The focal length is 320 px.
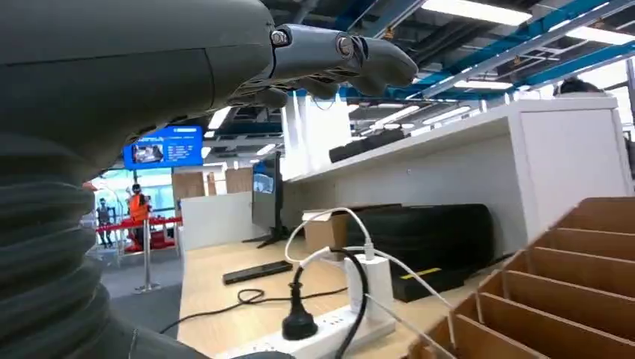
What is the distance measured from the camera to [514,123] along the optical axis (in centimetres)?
37.7

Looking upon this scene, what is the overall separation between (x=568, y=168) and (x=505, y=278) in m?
0.264

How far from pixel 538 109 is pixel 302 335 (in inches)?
14.66

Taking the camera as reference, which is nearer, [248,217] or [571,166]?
[571,166]

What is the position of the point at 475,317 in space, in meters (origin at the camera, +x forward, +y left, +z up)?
(0.210, -0.101, -0.090)

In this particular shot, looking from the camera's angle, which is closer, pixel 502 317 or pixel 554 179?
pixel 502 317

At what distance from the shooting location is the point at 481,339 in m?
0.181

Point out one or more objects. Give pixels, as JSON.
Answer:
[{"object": "white power strip", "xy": [329, 330]}]

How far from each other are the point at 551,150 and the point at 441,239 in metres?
0.229

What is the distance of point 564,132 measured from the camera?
39.4 centimetres

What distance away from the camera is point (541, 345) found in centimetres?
17.0

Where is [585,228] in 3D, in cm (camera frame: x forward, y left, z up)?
(23.0, -19.1, -3.4)

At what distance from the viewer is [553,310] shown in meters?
0.187

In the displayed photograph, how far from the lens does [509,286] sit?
0.212m

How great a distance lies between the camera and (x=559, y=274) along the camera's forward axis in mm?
204

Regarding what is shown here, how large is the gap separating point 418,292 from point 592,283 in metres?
0.304

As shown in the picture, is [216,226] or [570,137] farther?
[216,226]

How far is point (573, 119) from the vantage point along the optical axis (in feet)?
1.324
